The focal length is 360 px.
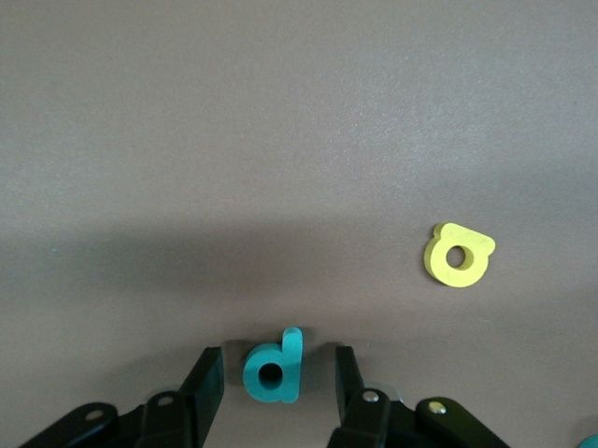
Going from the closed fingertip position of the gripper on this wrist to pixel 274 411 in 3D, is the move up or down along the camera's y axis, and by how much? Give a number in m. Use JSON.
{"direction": "down", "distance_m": 0.020}

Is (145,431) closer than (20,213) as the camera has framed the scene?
Yes

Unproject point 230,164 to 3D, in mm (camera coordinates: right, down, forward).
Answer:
(-30, -26, 150)

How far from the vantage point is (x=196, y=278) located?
0.154 meters

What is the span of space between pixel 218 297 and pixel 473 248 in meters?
0.110

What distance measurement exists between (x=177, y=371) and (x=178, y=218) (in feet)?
0.222

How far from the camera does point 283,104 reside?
148mm

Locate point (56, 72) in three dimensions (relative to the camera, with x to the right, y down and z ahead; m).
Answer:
(-0.099, -0.063, 0.144)

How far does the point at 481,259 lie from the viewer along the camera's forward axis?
15.1 cm

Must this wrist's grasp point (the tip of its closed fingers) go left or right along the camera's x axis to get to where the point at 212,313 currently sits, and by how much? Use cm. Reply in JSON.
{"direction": "left", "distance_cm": 2.8}

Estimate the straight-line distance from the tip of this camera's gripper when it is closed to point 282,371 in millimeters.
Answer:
13

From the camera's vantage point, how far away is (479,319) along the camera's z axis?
159 mm

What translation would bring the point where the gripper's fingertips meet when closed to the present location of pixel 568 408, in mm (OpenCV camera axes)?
(132, 20, 0)

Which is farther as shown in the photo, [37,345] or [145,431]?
[37,345]

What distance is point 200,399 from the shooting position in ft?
0.413

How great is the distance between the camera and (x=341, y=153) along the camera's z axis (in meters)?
0.151

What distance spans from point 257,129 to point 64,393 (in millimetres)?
143

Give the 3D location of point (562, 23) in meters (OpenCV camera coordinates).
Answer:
(0.107, -0.084, 0.147)

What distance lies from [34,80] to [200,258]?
0.319 ft

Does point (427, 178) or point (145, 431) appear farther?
point (427, 178)

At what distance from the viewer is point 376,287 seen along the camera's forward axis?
0.157m

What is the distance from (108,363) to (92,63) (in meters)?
0.127

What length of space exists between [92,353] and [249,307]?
0.234ft

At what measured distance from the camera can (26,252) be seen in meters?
0.151

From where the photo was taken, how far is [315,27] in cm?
14.5
